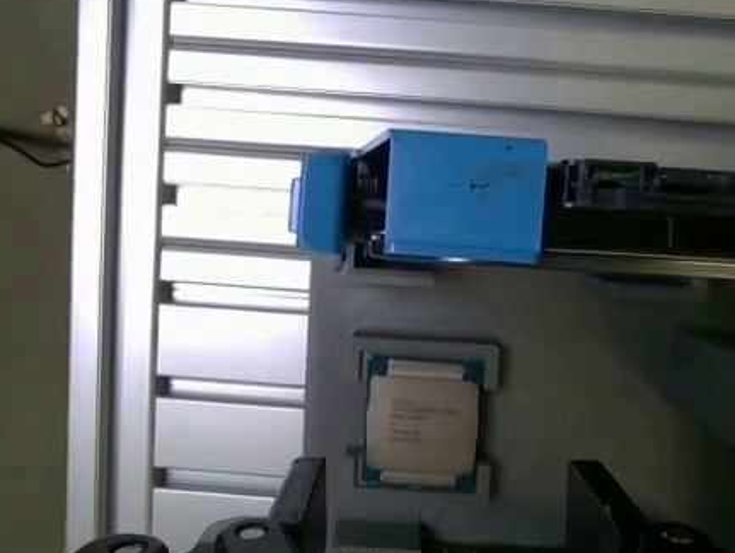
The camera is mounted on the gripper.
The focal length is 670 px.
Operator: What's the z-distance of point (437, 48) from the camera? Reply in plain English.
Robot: About 260 mm from the camera.
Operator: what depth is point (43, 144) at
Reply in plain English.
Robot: It's about 655 mm away.
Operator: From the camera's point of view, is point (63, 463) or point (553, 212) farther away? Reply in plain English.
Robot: Point (63, 463) lies farther out.
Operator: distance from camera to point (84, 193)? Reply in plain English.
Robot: That's 269 mm.
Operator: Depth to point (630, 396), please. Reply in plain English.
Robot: Its depth is about 260 mm.
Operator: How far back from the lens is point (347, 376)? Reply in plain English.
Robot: About 263 mm.
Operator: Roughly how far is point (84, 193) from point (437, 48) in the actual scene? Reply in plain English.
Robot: Roughly 150 mm.
